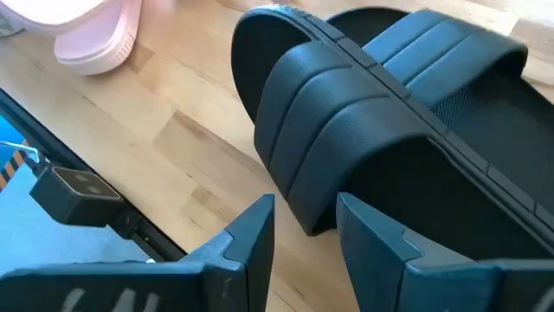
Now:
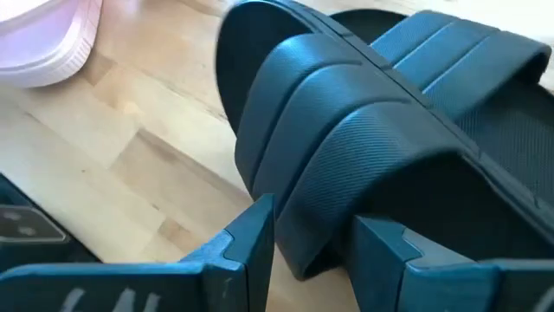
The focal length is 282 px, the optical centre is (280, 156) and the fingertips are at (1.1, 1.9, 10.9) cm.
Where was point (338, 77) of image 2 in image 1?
[332, 80]
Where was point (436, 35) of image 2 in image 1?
[424, 36]
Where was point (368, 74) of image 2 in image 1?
[356, 76]
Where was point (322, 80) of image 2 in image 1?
[319, 83]
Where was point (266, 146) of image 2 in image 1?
[278, 135]
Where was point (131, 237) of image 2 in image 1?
[169, 199]
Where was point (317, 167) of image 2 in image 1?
[316, 153]
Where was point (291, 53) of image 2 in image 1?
[294, 61]
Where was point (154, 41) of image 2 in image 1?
[187, 34]
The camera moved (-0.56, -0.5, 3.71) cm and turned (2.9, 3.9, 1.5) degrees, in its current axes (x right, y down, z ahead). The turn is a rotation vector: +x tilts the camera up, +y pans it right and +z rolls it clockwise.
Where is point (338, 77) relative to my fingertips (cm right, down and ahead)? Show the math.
Match in image 1: (332, 80)
Lens distortion: small
Corrected for the turn = (332, 80) rotated by (-2.9, -3.9, -1.5) degrees = (310, 95)
Parallax in x = 310 - 338 = -28 px
Pixels from centre = 310 - 280 = 30 px
Depth = (focal length * move right - pixels from centre * move ahead) / parallax = (282 * (-0.56) - 30 * 3.71) / (-28) = (-157.92 - 111.3) / (-28) = -269.22 / (-28) = 9.6 cm
Right of the camera = (x - centre x) * depth / focal length = (338 - 280) * 9.6 / 282 = 2.0 cm
Down from the camera = (y - centre y) * depth / focal length = (77 - 156) * 9.6 / 282 = -2.7 cm
From the fingertips = (right, down, depth) - fingertips = (2.0, -2.7, 9.6) - (1.1, 1.9, 10.9) = (0.9, -4.6, -1.3) cm
Would closing now pinch that exact spot? no
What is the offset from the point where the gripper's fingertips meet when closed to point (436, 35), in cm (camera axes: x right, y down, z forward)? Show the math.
Match in image 1: (424, 36)
Lens distortion: small
Corrected for the turn = (424, 36) rotated by (-2.9, -3.9, -1.5) degrees = (395, 53)
Parallax in x = 395 - 436 = -41 px
Pixels from centre = 395 - 280 = 115 px
Depth = (focal length * move right - pixels from centre * move ahead) / parallax = (282 * (-0.56) - 115 * 3.71) / (-41) = (-157.92 - 426.65) / (-41) = -584.57 / (-41) = 14.3 cm
Right of the camera = (x - centre x) * depth / focal length = (436 - 280) * 14.3 / 282 = 7.9 cm
Down from the camera = (y - centre y) * depth / focal length = (35 - 156) * 14.3 / 282 = -6.1 cm
From the fingertips = (right, down, depth) - fingertips = (7.9, -6.1, 14.3) - (1.1, 1.9, 10.9) = (6.8, -8.0, 3.4) cm
Would closing now pinch that exact spot? no
